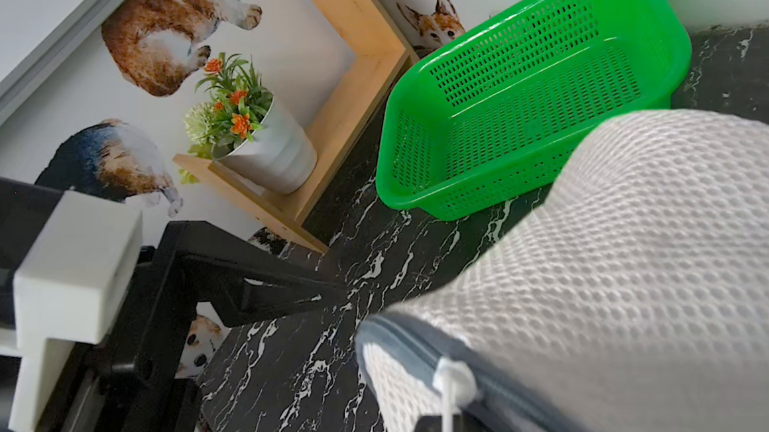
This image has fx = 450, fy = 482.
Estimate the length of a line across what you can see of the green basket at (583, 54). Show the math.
True size: about 38.5 cm
Edge pixels: (376, 189), (670, 8)
Apparent size = sqrt((670 - 376)^2 + (189 - 8)^2) = 345 px
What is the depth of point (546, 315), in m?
0.11
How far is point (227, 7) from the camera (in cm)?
73.7
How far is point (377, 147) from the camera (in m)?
0.81
